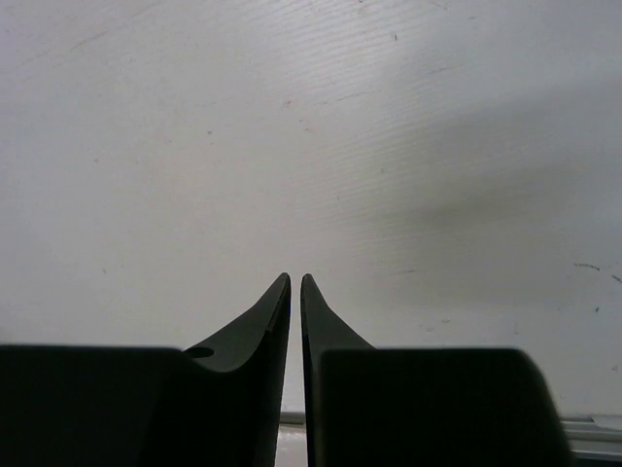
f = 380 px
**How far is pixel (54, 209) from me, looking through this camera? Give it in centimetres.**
36.1

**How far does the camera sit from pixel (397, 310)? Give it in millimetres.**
307

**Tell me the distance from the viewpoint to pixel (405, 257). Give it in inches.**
11.1

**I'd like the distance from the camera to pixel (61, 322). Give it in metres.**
0.450

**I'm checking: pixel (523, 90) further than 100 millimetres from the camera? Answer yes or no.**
yes

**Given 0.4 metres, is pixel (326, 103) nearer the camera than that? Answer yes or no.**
yes

